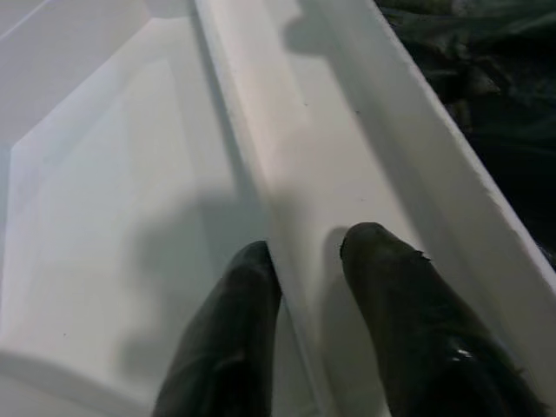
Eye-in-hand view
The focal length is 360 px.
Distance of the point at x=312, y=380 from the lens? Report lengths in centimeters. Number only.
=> 8.8
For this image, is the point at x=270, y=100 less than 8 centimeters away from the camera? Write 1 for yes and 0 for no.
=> 0
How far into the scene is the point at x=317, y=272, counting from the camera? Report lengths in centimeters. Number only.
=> 10.8
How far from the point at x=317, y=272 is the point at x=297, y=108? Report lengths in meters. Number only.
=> 0.068
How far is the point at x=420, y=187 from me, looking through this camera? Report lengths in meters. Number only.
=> 0.111
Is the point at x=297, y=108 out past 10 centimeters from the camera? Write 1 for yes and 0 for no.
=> 1
